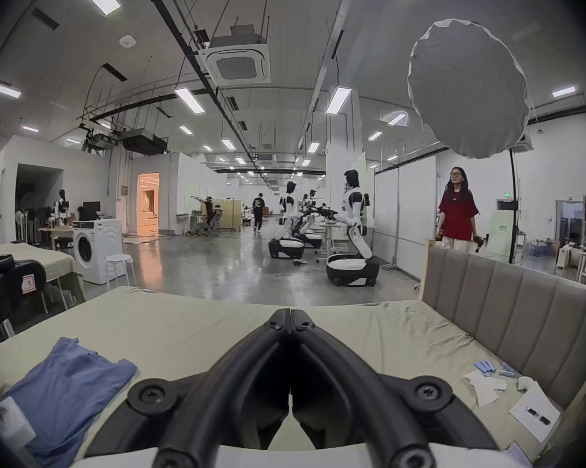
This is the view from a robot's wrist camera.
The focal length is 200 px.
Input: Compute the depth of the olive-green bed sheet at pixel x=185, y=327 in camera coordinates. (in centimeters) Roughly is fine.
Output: 74
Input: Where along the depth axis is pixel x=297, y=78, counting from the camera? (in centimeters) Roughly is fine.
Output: 515
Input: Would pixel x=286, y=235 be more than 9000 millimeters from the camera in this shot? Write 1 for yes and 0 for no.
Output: 0
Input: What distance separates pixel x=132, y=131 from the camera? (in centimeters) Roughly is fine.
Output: 451
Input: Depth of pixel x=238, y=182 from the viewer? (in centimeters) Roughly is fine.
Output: 795
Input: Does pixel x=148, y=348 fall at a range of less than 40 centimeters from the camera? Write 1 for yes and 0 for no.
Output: 0
